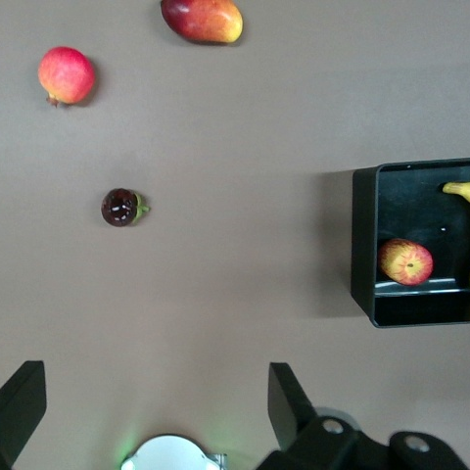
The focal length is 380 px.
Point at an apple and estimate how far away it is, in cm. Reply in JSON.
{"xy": [404, 262], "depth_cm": 56.9}
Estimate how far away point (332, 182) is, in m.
0.622
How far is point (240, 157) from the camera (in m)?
0.619
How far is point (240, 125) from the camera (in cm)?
60.9
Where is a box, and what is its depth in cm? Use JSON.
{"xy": [363, 245], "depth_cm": 58.2}
